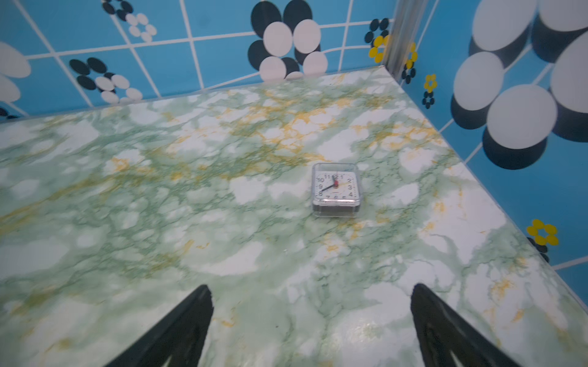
Operator: Tell me how far into the scene the small clock at (336,189) sits, measured from the camera. I need it in mm.
Robot: 239
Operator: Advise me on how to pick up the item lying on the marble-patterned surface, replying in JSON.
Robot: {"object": "small square clock", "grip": "hold it by two opposite sides of the case", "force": "gentle", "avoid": "pressing on the face or dropping it"}
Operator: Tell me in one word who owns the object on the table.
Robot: Unknown
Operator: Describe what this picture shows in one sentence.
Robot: A small square clock with a white face sits on a green and white marble-patterned surface, bordered by blue walls decorated with circles and flowers, with two dark gripper fingers at the bottom edge.
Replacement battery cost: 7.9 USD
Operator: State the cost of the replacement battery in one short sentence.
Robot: The replacement battery costs 7.9 USD.
Operator: So how far is point (168,17) from the small clock at (336,189) (mm)?
Robot: 376
